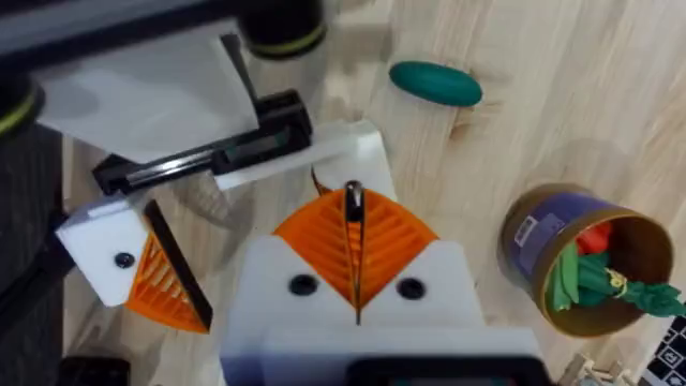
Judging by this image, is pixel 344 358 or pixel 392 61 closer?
pixel 344 358

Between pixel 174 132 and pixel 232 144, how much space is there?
3.1cm

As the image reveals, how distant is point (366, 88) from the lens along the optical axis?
37.5 centimetres

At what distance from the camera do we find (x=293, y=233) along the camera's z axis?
0.486ft

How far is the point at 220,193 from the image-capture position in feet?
1.28

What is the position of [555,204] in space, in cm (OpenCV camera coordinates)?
(21.0, 1.7, 39.5)

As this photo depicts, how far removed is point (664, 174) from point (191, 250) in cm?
54.3

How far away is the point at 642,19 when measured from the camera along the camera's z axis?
392 mm

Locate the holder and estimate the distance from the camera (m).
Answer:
[545, 240], 0.373 m

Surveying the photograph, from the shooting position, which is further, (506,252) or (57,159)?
(57,159)

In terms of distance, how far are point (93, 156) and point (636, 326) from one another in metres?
0.70

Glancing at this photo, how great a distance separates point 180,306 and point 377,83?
0.26 metres

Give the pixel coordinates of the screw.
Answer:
(354, 202)

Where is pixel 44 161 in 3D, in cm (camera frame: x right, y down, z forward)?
(-88.1, -7.6, 113.7)

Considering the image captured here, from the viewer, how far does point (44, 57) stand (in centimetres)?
6.3

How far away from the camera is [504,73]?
0.39 m

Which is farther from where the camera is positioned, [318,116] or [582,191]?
[582,191]

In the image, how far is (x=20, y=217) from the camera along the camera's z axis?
118.0cm

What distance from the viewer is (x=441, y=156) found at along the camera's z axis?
41.0 cm
